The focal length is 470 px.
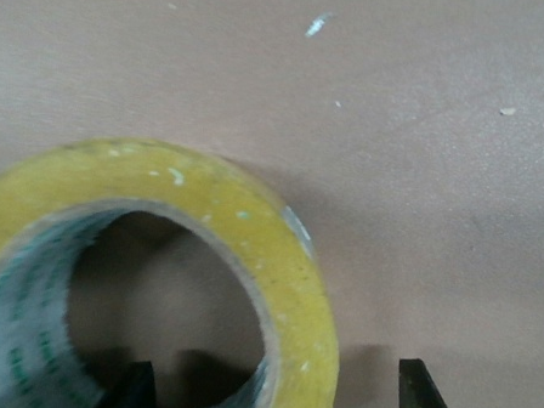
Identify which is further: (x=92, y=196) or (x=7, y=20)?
(x=7, y=20)

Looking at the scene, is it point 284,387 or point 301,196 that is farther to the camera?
point 301,196

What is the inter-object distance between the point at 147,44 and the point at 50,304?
9.0 cm

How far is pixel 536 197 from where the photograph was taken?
0.148 m

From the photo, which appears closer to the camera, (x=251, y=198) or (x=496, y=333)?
(x=251, y=198)

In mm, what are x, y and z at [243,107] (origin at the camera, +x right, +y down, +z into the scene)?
(-9, -32, 155)

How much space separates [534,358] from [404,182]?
0.242 feet

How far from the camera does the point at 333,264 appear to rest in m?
0.155

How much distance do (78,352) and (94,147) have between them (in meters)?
0.087

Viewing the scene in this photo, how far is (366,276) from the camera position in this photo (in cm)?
15.4

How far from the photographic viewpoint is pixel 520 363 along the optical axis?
0.151 metres

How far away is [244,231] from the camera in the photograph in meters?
0.110

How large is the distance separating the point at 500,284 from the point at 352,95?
80mm

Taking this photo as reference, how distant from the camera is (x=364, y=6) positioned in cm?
15.0

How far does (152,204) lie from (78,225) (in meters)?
0.037

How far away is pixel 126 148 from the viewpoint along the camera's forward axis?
11.1 cm

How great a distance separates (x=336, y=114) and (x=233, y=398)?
101 mm

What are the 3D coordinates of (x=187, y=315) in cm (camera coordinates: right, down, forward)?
(-2.8, 3.8, 16.2)

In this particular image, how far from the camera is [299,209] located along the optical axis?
0.155m

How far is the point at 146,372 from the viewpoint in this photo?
0.147m

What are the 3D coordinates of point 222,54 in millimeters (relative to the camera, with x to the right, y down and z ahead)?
(-16, -49, 155)
